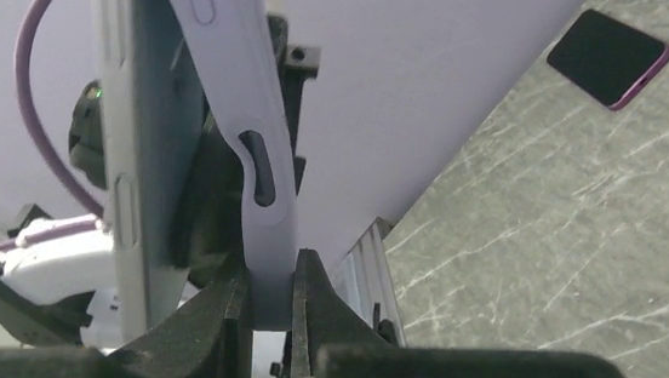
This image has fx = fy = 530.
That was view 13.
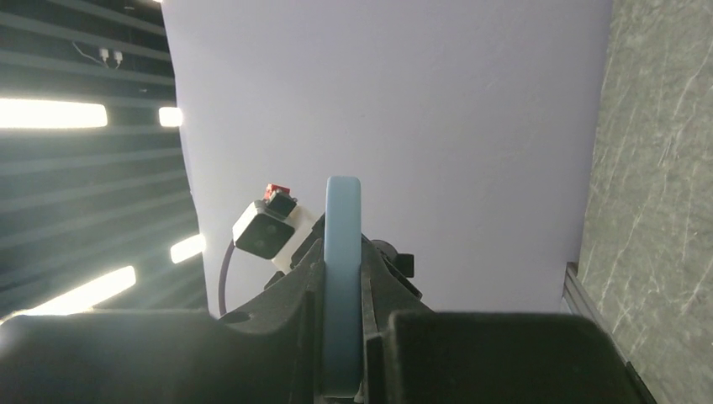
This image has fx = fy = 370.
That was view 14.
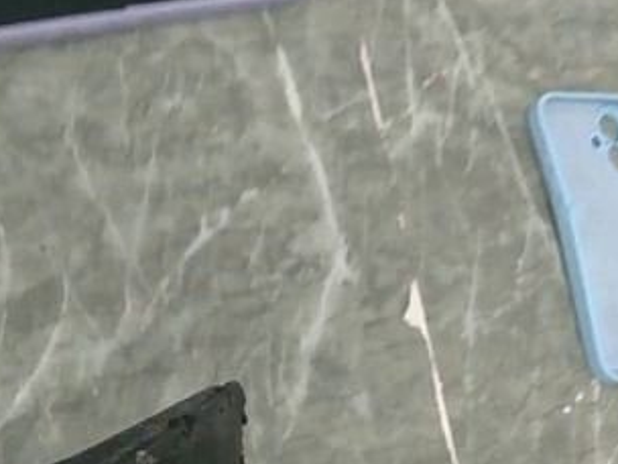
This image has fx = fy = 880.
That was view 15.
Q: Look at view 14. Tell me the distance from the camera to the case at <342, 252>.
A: 4.5 inches.
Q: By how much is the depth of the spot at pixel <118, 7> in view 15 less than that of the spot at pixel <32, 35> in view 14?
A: 52.4 inches.
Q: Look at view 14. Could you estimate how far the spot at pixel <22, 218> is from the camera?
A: 66.6 inches.
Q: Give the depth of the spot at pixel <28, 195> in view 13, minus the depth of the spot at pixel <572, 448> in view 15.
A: 14.0 inches.
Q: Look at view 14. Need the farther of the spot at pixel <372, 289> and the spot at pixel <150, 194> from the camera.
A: The spot at pixel <150, 194>.
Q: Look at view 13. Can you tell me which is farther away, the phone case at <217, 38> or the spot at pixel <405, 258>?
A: The spot at pixel <405, 258>.
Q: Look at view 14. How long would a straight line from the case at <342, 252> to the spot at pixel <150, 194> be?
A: 104.1 inches.
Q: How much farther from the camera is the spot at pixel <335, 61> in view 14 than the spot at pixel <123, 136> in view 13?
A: 24.1 inches.
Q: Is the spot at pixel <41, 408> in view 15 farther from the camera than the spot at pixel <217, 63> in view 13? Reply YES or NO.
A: YES.
